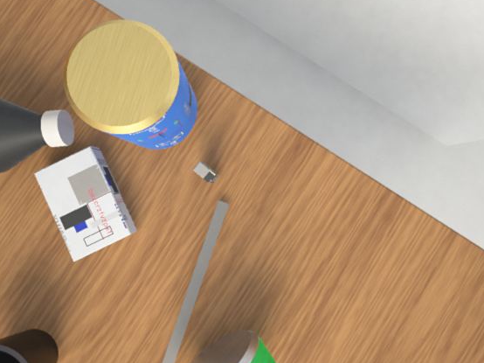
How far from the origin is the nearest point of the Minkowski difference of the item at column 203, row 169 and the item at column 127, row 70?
3.1 cm
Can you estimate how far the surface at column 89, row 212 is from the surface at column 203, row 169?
11.3 cm
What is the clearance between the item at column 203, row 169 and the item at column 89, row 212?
7.5 cm
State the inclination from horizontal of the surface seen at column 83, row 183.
0 deg
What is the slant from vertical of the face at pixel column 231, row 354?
0 deg
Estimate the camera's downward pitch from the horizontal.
89 deg
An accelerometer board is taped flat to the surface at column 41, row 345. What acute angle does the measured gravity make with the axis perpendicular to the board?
78 deg
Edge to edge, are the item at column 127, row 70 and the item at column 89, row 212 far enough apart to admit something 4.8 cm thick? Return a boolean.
False
